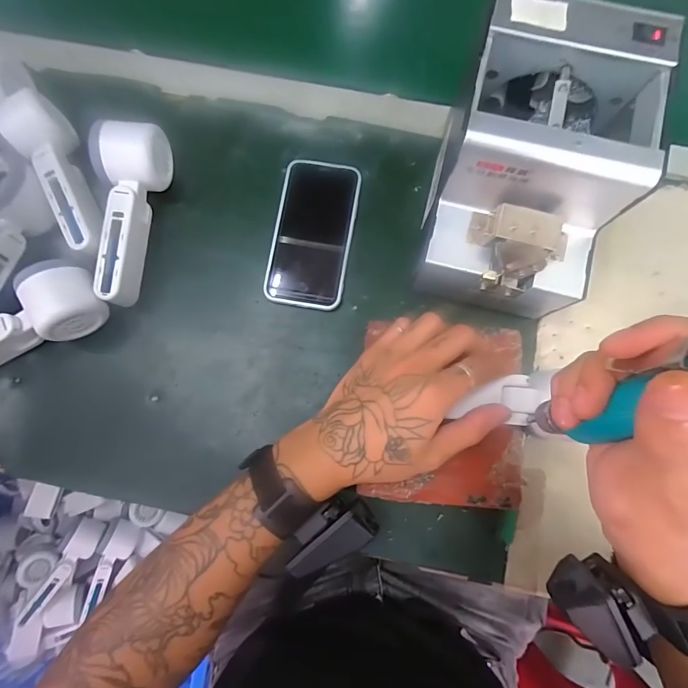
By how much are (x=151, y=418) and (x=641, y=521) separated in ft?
1.176

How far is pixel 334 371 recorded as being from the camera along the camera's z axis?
14.57 inches

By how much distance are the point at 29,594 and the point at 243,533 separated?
1.932 feet

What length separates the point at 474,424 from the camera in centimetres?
28.3

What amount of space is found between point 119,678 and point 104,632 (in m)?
0.029

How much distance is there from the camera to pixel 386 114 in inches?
15.65

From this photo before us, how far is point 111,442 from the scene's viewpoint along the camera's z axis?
354 mm

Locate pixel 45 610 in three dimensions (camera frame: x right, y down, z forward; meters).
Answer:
(-0.449, 0.400, 0.594)

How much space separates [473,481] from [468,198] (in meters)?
0.221

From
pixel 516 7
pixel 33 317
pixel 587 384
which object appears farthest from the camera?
pixel 33 317

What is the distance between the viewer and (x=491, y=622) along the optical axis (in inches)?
17.74

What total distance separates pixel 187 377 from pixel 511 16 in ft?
1.208

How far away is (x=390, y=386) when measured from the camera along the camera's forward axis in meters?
0.272

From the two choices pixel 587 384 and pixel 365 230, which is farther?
pixel 365 230

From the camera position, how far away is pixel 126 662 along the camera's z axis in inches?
9.88

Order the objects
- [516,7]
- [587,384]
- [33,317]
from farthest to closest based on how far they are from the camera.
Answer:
[33,317] > [516,7] > [587,384]

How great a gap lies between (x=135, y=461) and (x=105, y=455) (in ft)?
0.088

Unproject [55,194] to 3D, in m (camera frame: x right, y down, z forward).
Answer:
(-0.251, -0.130, 0.344)

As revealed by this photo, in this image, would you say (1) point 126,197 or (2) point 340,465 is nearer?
(2) point 340,465

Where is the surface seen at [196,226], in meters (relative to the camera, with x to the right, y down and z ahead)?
(-0.145, -0.115, 0.390)

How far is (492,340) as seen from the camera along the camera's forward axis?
1.081ft

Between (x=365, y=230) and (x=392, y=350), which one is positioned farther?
(x=365, y=230)

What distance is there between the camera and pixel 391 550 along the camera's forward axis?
340 millimetres
